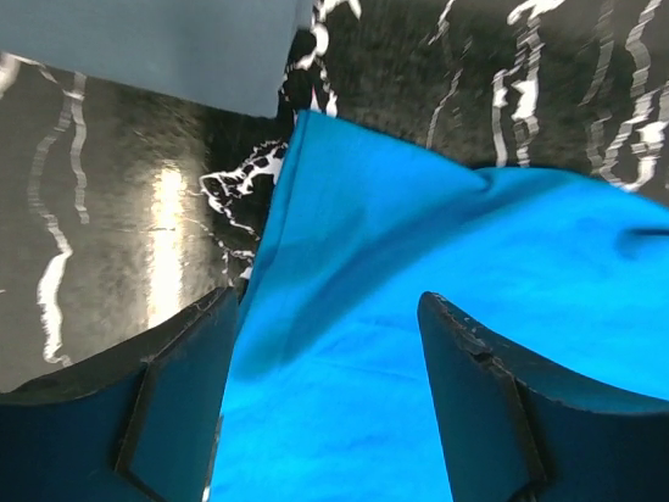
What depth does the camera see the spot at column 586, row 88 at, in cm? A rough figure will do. roughly 20 cm
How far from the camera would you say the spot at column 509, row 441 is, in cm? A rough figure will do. roughly 7 cm
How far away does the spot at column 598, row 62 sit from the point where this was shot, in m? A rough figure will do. roughly 0.20 m
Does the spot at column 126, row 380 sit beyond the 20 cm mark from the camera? nope
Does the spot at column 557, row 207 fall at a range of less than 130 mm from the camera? nope
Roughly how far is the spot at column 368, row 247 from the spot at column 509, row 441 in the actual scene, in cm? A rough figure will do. roughly 13 cm
